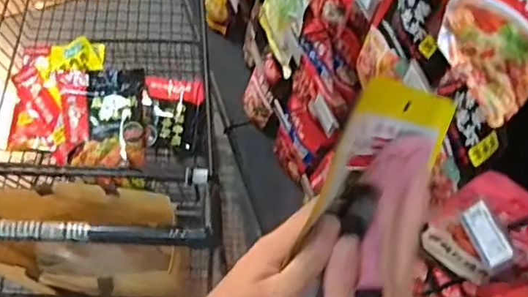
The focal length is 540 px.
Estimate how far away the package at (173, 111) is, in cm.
101.3
